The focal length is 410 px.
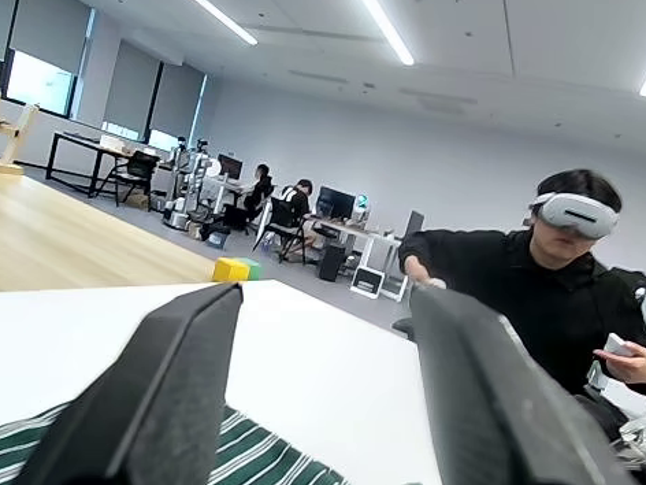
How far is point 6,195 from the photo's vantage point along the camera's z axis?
2.444 feet

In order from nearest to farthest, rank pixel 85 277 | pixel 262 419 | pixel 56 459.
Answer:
1. pixel 56 459
2. pixel 262 419
3. pixel 85 277

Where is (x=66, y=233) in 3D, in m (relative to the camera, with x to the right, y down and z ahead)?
(-0.411, -0.014, 0.655)

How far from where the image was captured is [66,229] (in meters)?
0.678

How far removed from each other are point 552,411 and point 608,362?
3.361 ft

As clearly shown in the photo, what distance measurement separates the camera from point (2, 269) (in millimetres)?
457

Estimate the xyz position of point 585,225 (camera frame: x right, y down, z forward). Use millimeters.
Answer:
(540, -35, 873)

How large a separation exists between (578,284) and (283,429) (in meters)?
0.852

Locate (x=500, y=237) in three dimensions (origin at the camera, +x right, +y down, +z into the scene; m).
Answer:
(0.430, -0.011, 1.020)

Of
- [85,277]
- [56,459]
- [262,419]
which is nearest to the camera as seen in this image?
[56,459]

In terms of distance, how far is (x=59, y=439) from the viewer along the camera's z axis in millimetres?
54

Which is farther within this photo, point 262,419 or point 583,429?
point 262,419

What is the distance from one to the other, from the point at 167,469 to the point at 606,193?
1036 millimetres

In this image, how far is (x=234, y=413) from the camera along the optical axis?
1.115 ft

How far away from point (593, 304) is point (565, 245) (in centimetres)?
15.9

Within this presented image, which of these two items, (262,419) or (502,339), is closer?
(502,339)

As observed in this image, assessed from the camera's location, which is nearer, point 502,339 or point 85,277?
point 502,339

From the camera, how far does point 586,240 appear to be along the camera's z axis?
890mm

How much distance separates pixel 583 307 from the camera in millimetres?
940

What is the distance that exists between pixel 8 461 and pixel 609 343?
1051 mm

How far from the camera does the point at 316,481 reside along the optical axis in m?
0.289

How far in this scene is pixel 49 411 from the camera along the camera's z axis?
27.2cm

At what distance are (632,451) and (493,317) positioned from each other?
38.4 cm
